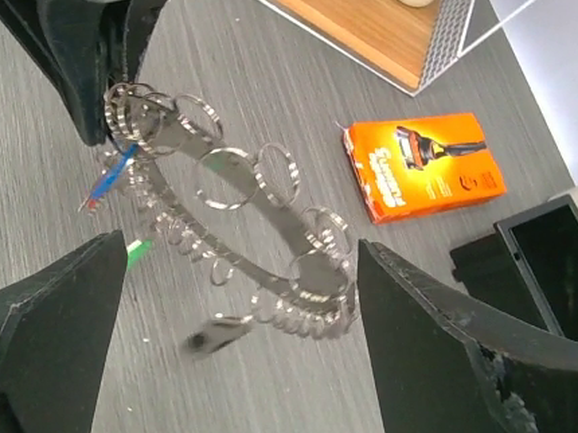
Estimate the distance from the camera to point <215, 295>. Round it.
43 cm.

whats closer to the camera point <203, 296> or point <313, 152>
Point <203, 296>.

I wonder if point <475, 416> is further away from the camera than point <209, 82>. Write 1 for yes and 0 for no.
0

What's the depth to point <574, 241>? Round it.
56 cm.

For this image, determine the depth of point <93, 7>. Round it.
16 cm.

Give an estimate of the distance between point <215, 295> and point <475, 416>. Round it.
37 cm.

How far off is point <574, 241> from point <203, 296>? Round it.
38 cm.

